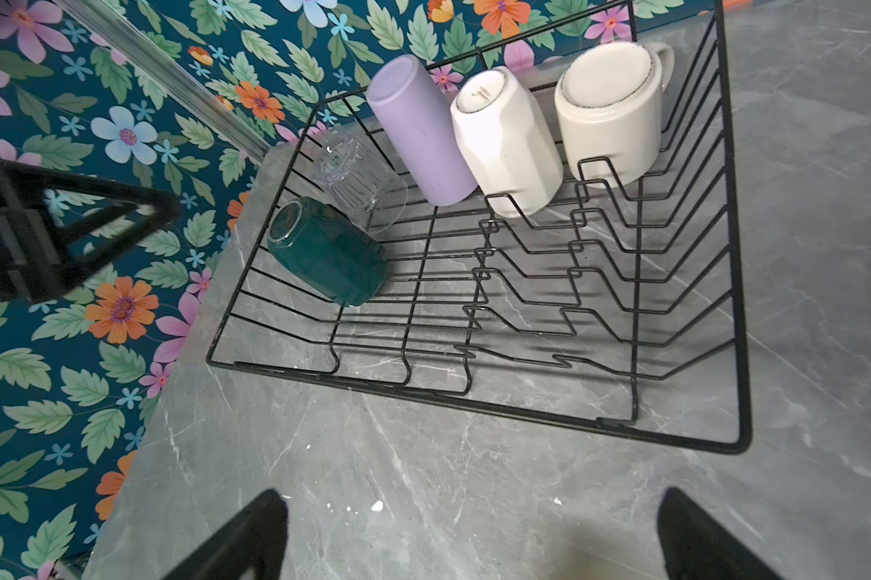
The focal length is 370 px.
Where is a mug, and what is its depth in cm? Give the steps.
Pixel: (607, 92)
Edges: (554, 100), (661, 119)
Size in pixels = √((661 − 554)² + (119 − 100)²) = 109 px
Actual size ≈ 8.4 cm
Depth = focal length × actual size ÷ size in pixels = 370 × 8.4 ÷ 109 = 28.5 cm
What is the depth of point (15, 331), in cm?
52.8
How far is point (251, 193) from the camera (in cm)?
73.8
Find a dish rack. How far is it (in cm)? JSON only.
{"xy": [567, 317], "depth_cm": 34.8}
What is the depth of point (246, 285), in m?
0.621
